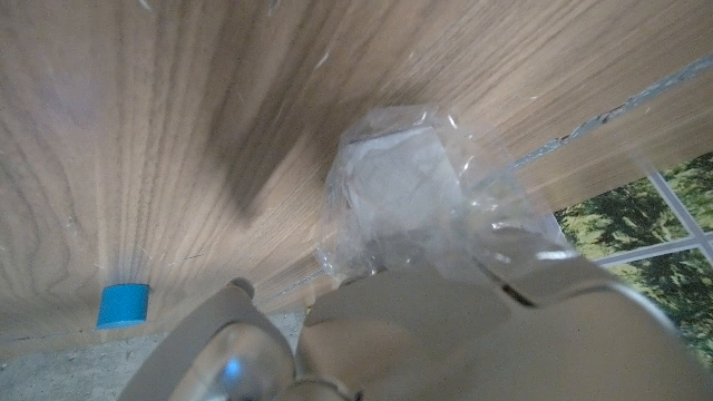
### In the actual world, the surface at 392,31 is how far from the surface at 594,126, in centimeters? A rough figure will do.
19

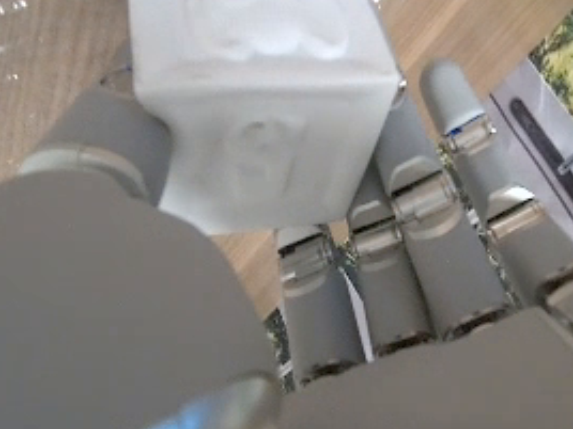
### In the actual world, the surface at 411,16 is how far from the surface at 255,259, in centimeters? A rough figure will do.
29

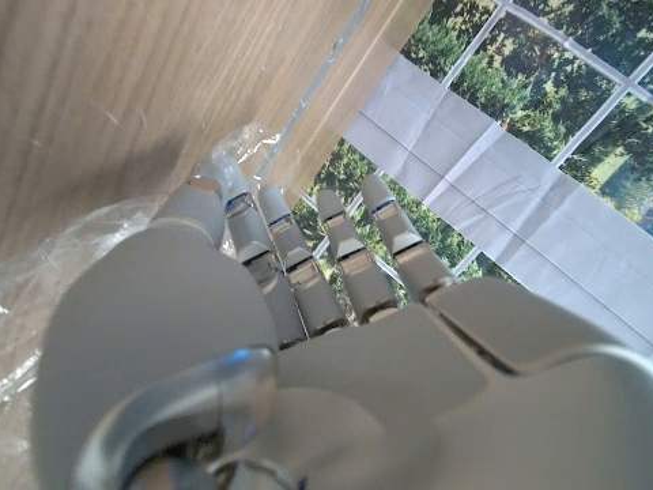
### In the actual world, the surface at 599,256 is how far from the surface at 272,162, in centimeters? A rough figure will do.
50

